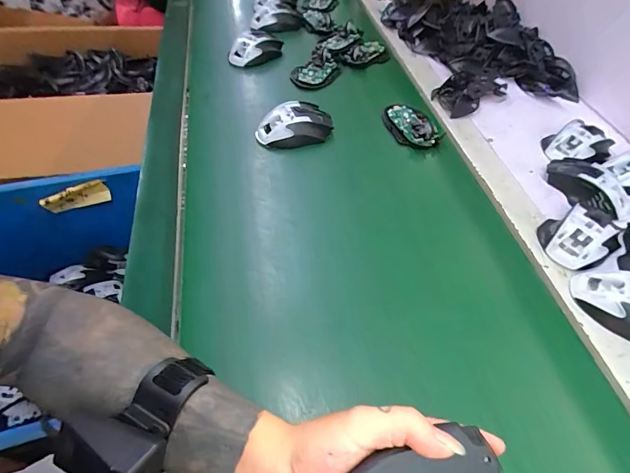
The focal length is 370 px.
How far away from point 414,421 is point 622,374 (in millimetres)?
279

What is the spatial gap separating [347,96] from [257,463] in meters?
0.613

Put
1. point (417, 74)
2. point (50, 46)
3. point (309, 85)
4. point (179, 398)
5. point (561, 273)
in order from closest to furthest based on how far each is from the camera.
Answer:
point (179, 398)
point (561, 273)
point (309, 85)
point (417, 74)
point (50, 46)

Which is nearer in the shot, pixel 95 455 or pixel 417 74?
pixel 95 455

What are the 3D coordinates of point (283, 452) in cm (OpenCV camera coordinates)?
(-2.0, 13.5, 23.1)

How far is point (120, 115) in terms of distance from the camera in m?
0.797

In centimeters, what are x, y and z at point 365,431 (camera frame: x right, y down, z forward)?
(2.9, 11.4, 21.5)

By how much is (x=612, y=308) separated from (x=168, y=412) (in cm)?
42.7

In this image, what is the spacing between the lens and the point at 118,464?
20.4 cm

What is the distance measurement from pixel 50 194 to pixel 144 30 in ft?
1.928

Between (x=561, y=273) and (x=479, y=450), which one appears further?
(x=561, y=273)

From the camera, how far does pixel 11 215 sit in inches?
29.52

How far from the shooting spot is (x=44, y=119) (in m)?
0.813

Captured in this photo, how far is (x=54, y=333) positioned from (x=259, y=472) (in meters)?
0.176

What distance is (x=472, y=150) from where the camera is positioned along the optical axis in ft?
1.843

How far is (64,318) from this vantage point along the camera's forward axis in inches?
10.75

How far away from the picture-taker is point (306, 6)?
2.860 feet

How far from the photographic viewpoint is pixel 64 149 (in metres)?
0.842

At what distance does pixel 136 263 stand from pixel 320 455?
305 millimetres

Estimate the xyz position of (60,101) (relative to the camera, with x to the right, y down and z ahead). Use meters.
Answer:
(-0.548, -0.289, 0.796)

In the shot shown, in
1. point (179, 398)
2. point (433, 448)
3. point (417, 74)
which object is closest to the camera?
point (433, 448)

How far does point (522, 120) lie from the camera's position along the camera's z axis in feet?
2.056

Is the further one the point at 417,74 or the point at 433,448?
the point at 417,74
